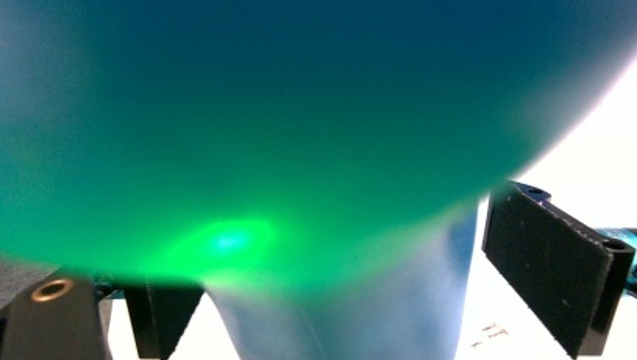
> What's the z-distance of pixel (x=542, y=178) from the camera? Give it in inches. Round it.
7 inches
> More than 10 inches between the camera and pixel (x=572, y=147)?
no
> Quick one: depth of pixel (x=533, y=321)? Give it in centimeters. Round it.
14 centimeters
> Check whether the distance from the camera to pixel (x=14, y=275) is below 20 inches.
yes
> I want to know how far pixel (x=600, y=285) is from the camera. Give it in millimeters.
64 millimeters
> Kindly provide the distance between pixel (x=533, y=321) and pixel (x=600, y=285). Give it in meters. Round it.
0.09 meters
